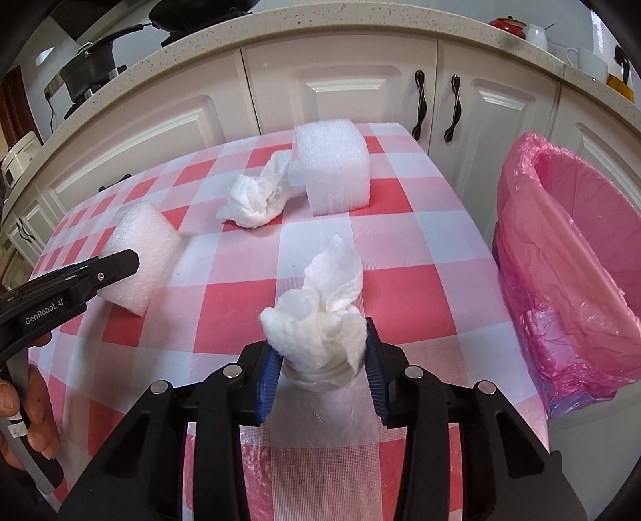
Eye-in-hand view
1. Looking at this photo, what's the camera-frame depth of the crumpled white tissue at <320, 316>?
10.1 cm.
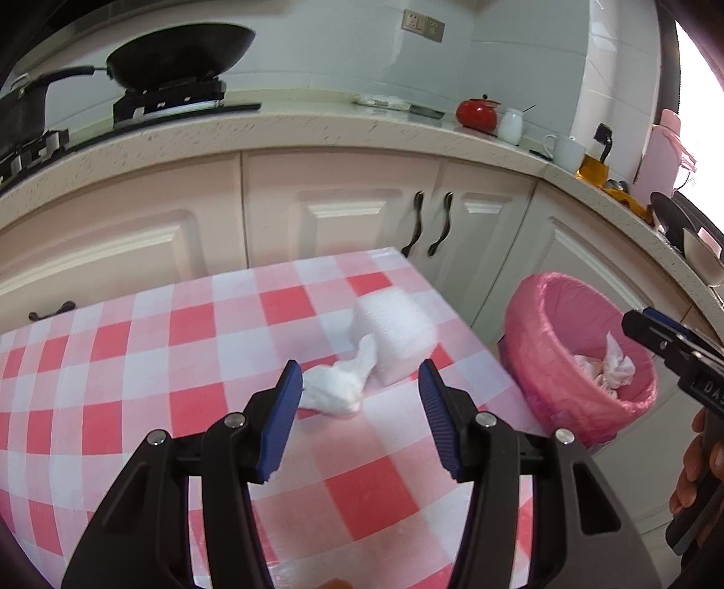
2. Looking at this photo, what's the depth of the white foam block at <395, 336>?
22.2 cm.
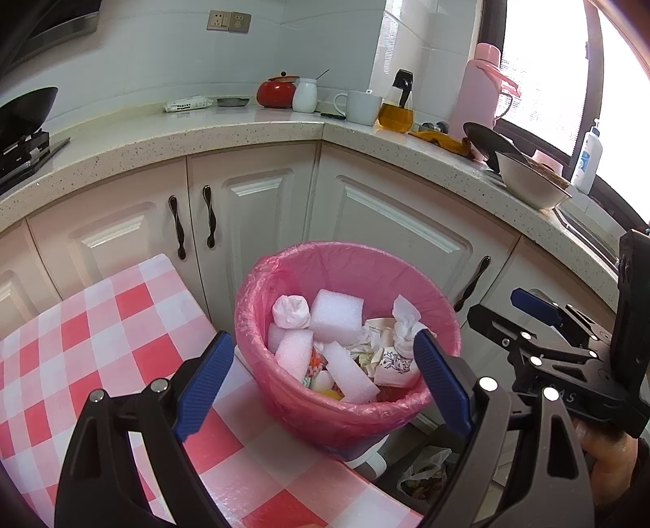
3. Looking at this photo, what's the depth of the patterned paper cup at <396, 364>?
27.7 cm.
